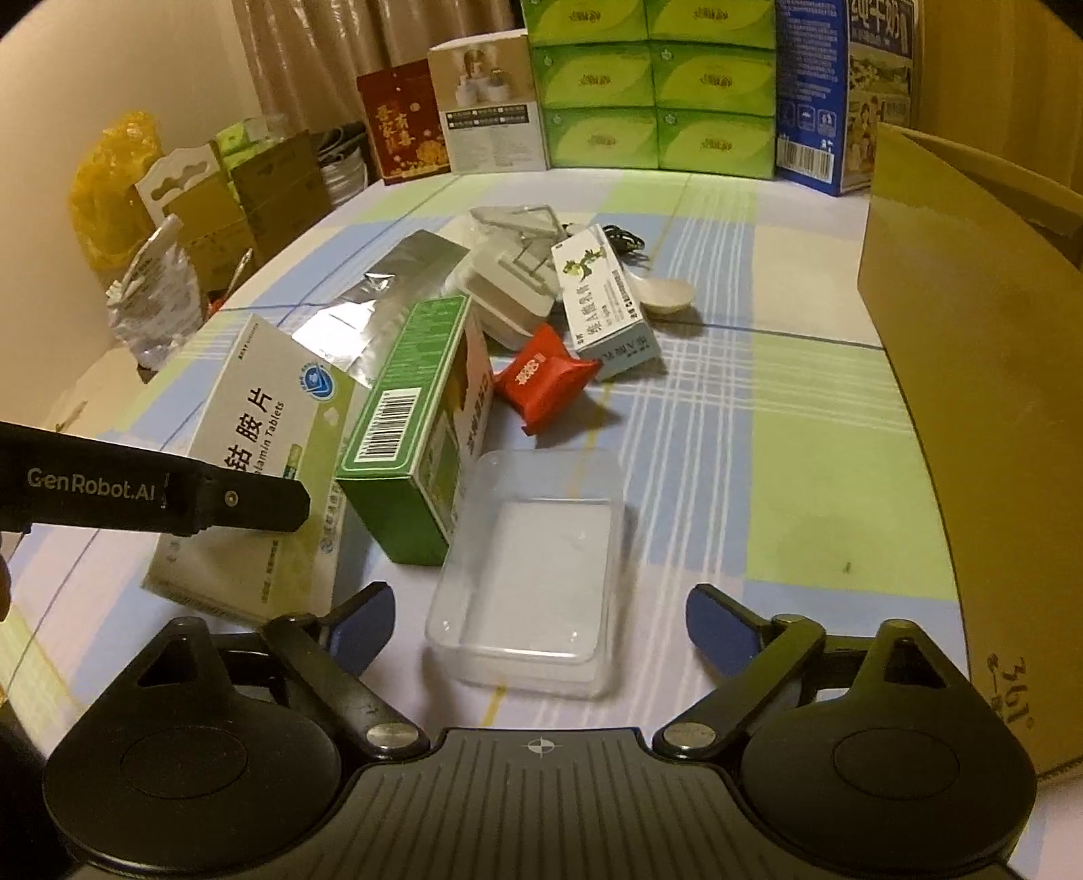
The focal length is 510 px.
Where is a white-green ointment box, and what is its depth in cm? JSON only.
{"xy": [610, 305], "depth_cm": 25.8}
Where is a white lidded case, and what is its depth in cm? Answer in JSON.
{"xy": [508, 292], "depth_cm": 27.4}
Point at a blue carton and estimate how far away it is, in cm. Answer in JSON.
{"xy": [813, 102], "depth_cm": 37.1}
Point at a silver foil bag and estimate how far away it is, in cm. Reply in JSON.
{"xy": [400, 278], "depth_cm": 27.1}
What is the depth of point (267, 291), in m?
0.435
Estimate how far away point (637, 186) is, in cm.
46.9
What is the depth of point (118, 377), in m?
1.016
